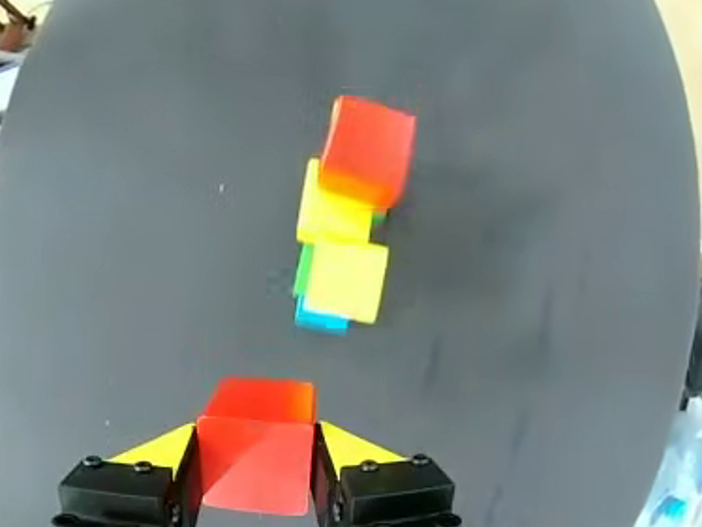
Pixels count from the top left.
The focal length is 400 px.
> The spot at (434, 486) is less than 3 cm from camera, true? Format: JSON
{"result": false}
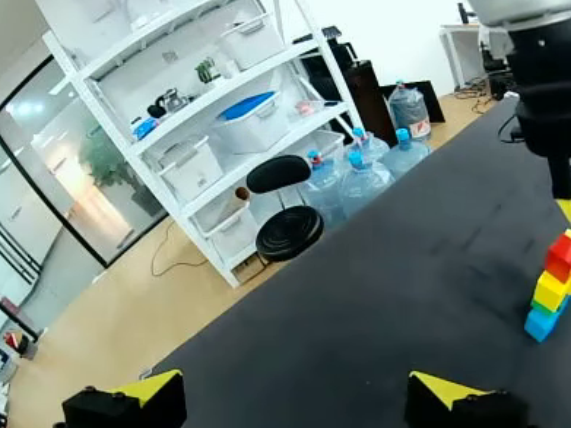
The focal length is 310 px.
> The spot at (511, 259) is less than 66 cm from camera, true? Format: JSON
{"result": true}
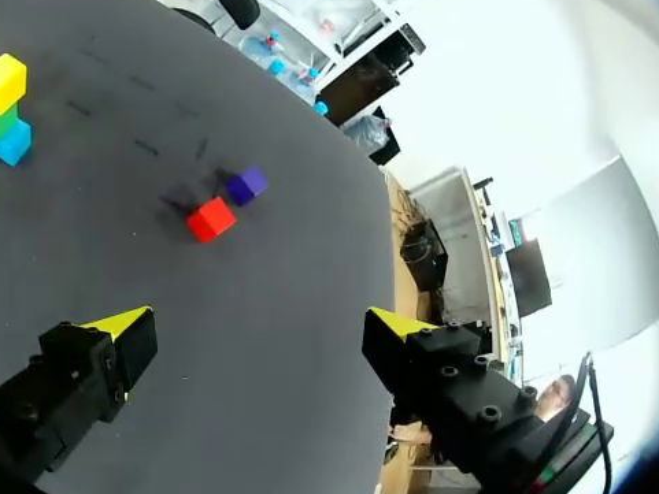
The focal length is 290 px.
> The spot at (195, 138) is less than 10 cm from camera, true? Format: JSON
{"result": false}
